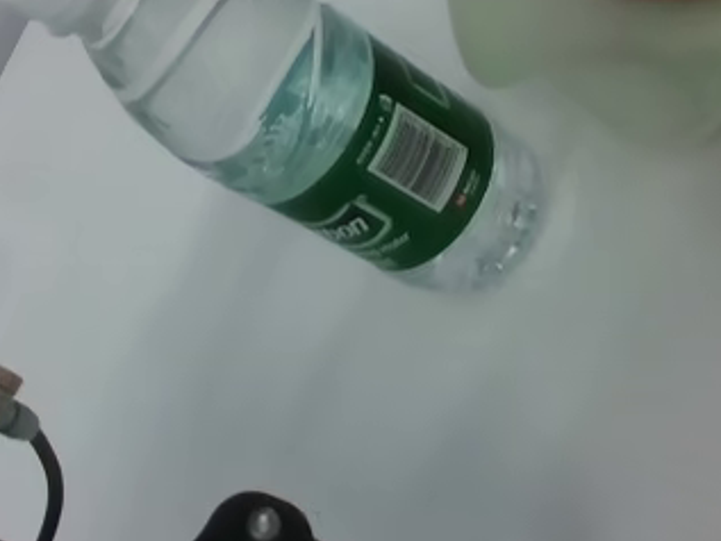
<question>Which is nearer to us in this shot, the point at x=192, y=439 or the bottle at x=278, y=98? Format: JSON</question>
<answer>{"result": "bottle at x=278, y=98"}</answer>
